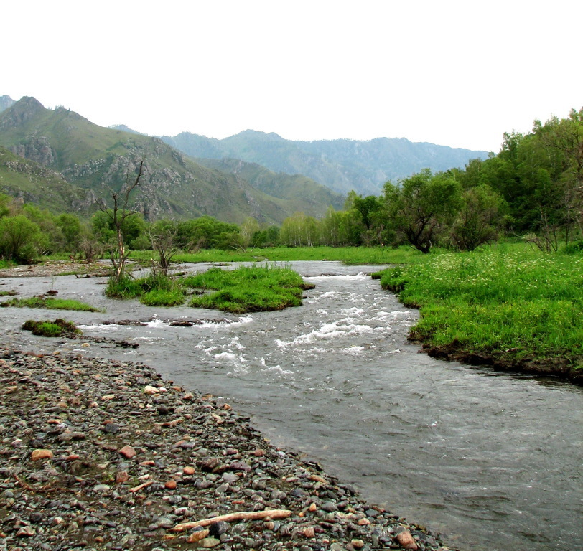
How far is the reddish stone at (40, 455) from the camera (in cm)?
577.7
